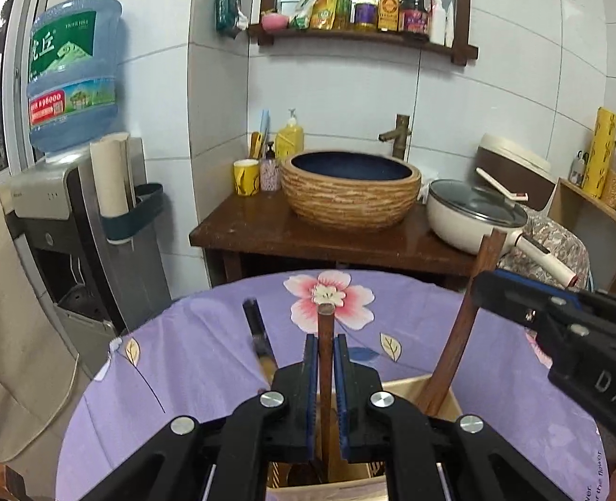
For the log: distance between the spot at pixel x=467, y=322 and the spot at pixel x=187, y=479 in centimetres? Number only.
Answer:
17.8
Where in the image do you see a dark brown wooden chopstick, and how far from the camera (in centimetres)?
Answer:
x=325, y=363, 12.2 centimetres
